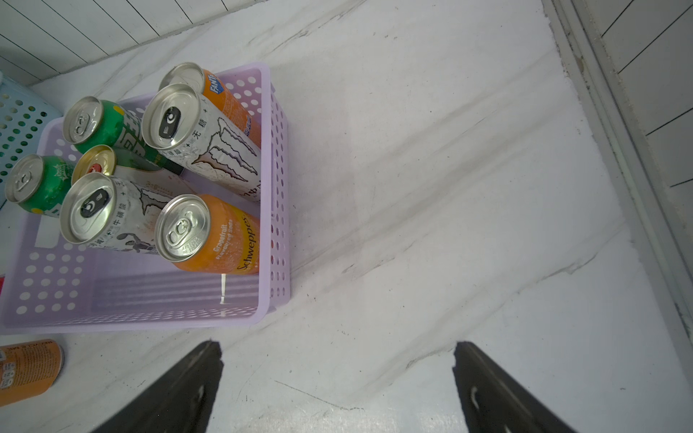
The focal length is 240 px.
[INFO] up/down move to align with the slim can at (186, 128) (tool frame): 2.4 in up
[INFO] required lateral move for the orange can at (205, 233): Left
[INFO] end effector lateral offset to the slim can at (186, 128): 4.6 in left
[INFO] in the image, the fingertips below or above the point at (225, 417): Above
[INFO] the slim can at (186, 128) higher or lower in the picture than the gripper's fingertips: Higher
